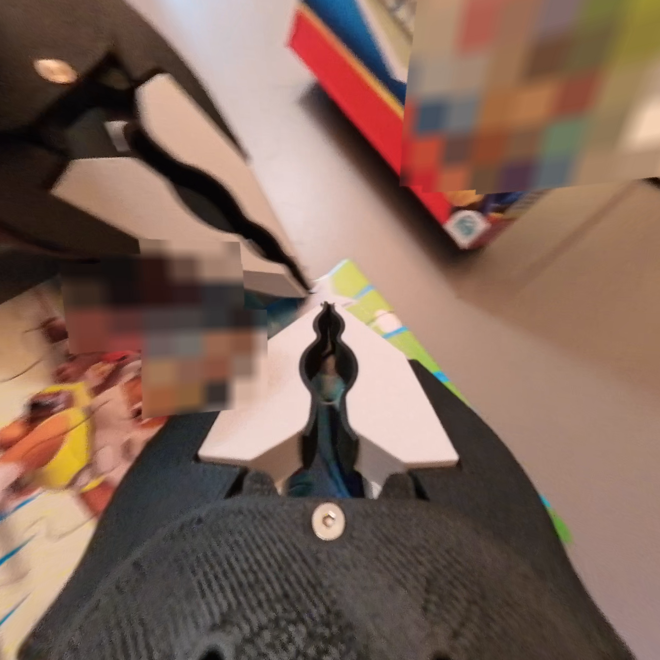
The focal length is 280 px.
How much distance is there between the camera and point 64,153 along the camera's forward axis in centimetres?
8.5

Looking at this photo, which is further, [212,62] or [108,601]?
[212,62]

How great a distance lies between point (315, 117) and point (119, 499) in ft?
0.762

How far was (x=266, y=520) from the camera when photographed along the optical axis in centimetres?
5.0

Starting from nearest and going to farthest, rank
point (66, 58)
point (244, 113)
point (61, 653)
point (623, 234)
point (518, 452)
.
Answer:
point (61, 653), point (66, 58), point (518, 452), point (623, 234), point (244, 113)

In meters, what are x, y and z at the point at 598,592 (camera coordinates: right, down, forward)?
(0.118, 0.115, 0.122)

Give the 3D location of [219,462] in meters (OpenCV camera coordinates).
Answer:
(-0.026, 0.030, 0.064)

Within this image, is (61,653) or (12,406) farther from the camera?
(12,406)

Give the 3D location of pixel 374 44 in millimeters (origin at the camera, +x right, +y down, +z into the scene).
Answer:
(23, -149, 145)

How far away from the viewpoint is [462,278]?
16.2cm

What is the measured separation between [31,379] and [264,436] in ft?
0.540

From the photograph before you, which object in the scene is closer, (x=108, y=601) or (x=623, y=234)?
(x=108, y=601)

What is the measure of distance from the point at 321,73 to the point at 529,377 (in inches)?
8.48

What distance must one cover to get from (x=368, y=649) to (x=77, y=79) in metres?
0.151

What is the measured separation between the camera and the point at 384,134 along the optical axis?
0.509 feet

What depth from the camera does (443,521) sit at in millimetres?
50

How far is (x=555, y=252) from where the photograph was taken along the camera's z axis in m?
0.166

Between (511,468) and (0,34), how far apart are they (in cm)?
16.8

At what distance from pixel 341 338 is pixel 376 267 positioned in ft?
0.248

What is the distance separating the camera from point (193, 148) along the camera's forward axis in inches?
4.25

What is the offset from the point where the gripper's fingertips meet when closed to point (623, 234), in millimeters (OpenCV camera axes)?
(179, -44, 16)

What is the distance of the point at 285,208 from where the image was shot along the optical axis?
0.176m

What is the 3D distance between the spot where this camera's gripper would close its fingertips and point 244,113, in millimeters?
157

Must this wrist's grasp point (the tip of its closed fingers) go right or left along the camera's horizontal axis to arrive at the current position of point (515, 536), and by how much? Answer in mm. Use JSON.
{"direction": "right", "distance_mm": 35}

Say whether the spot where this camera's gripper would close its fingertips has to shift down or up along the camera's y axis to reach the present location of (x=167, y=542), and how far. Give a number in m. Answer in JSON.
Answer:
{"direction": "down", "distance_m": 0.051}

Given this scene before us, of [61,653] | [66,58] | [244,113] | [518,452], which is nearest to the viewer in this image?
[61,653]

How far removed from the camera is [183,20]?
22.0 centimetres
